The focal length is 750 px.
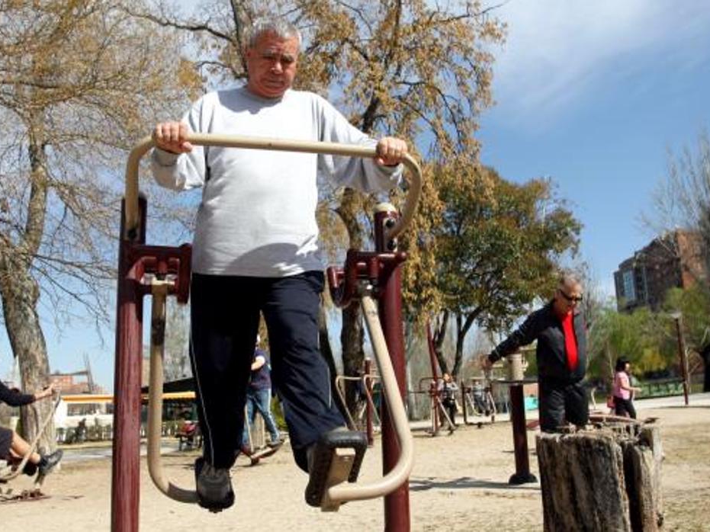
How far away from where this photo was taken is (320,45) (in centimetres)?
1404

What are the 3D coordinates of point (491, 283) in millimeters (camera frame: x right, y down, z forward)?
(4837, 608, 26488)

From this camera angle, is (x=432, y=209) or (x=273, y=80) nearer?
(x=273, y=80)

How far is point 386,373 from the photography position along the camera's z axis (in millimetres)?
2129

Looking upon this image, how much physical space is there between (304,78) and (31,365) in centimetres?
676

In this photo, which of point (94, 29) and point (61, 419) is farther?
point (61, 419)

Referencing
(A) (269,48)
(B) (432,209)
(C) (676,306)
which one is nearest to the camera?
(A) (269,48)

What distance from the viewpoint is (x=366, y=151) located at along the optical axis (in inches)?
91.6

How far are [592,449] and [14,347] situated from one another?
9.72 metres

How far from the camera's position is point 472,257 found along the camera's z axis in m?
26.2

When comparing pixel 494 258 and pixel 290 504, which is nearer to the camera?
pixel 290 504

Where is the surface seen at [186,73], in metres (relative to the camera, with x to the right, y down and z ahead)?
(-3.01, -3.45, 13.71)

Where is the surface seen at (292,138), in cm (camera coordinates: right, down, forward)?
(-21, -43, 254)

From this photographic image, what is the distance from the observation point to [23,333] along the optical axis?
1093cm

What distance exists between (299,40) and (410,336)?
26726mm

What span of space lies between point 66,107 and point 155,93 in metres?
1.26

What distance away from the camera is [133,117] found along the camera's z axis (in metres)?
9.35

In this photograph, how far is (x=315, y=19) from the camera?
46.6 ft

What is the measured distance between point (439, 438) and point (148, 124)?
805 cm

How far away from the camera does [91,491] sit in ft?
29.3

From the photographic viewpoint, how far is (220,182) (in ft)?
8.17

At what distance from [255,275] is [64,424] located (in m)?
33.1

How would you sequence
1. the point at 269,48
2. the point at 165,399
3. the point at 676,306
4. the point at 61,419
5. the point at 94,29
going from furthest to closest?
the point at 676,306, the point at 61,419, the point at 165,399, the point at 94,29, the point at 269,48
